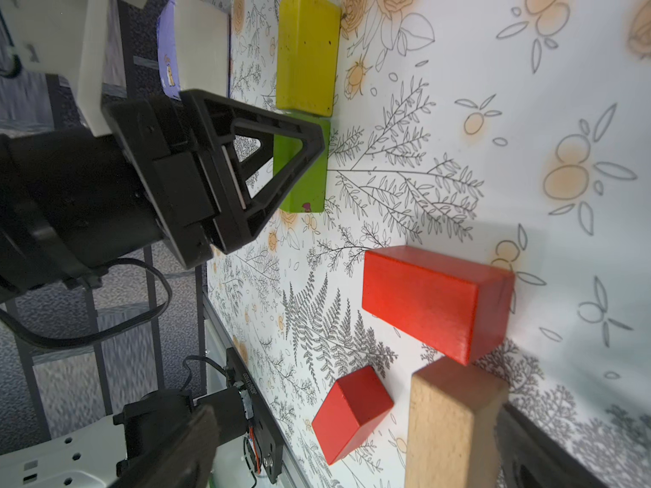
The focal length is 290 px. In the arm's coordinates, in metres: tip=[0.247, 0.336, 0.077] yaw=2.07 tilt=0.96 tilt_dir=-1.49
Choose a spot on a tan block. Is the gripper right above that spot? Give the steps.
Tan block: pixel (456, 394)
Where the gripper would land: (428, 381)
Offset right in the picture ≈ 0.012 m
Offset up in the picture ≈ -0.001 m
Picture right, in the arm's axes = (cos(yaw), sin(yaw)) = (cos(2.07), sin(2.07)) = (-0.479, 0.878)
Picture up, in the arm's axes = (-sin(yaw), cos(yaw)) = (-0.878, -0.479)
Move = offset right × picture right + offset up × picture up = 0.012 × (-0.479, 0.878) + (-0.001) × (-0.878, -0.479) = (-0.005, 0.011) m
Goal = tip + move = (0.247, 0.336) + (-0.005, 0.011) = (0.242, 0.347) m
Distance to move = √((-0.005)² + 0.011²) = 0.012 m
Lined up (within 0.02 m)? 0.012 < 0.02, so yes
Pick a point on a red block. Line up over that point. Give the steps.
Red block: pixel (442, 297)
Where the gripper would land: (428, 381)
Offset right in the picture ≈ 0.007 m
Offset up in the picture ≈ 0.035 m
Picture right, in the arm's axes = (cos(yaw), sin(yaw)) = (cos(2.07), sin(2.07)) = (-0.479, 0.878)
Picture up, in the arm's axes = (-sin(yaw), cos(yaw)) = (-0.878, -0.479)
Move = offset right × picture right + offset up × picture up = 0.007 × (-0.479, 0.878) + 0.035 × (-0.878, -0.479) = (-0.034, -0.011) m
Goal = tip + move = (0.247, 0.336) + (-0.034, -0.011) = (0.213, 0.325) m
Distance to move = √((-0.034)² + (-0.011)²) = 0.036 m
Lined up before the move (within 0.02 m)? 0.036 ≥ 0.02, so no
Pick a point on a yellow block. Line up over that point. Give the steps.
Yellow block: pixel (309, 18)
Where the gripper would land: (428, 381)
Offset right in the picture ≈ -0.096 m
Offset up in the picture ≈ 0.173 m
Picture right, in the arm's axes = (cos(yaw), sin(yaw)) = (cos(2.07), sin(2.07)) = (-0.479, 0.878)
Picture up, in the arm's axes = (-sin(yaw), cos(yaw)) = (-0.878, -0.479)
Move = offset right × picture right + offset up × picture up = -0.096 × (-0.479, 0.878) + 0.173 × (-0.878, -0.479) = (-0.106, -0.167) m
Goal = tip + move = (0.247, 0.336) + (-0.106, -0.167) = (0.141, 0.169) m
Distance to move = √((-0.106)² + (-0.167)²) = 0.198 m
Lined up before the move (within 0.02 m)? 0.198 ≥ 0.02, so no
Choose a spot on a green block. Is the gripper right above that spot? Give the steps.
Green block: pixel (306, 197)
Where the gripper would land: (428, 381)
Offset right in the picture ≈ -0.117 m
Offset up in the picture ≈ 0.076 m
Picture right, in the arm's axes = (cos(yaw), sin(yaw)) = (cos(2.07), sin(2.07)) = (-0.479, 0.878)
Picture up, in the arm's axes = (-sin(yaw), cos(yaw)) = (-0.878, -0.479)
Move = offset right × picture right + offset up × picture up = -0.117 × (-0.479, 0.878) + 0.076 × (-0.878, -0.479) = (-0.011, -0.139) m
Goal = tip + move = (0.247, 0.336) + (-0.011, -0.139) = (0.236, 0.197) m
Distance to move = √((-0.011)² + (-0.139)²) = 0.139 m
Lined up (within 0.02 m)? 0.139 ≥ 0.02, so no
